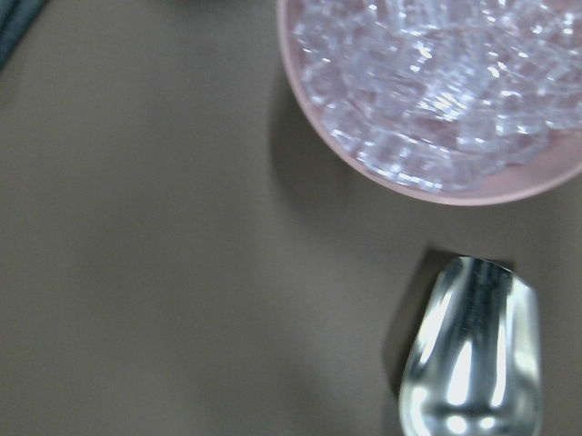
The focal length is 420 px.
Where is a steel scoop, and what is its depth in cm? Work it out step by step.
Pixel: (471, 379)
Endpoints: (413, 346), (539, 346)
Span in the image = 539 - 413 = 126 px
Physical span: about 9.3 cm
Depth = focal length * physical span / span in the image = 420 * 9.3 / 126 = 31.0 cm
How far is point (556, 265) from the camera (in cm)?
32.3
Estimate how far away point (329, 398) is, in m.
0.328
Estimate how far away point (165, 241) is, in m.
0.319
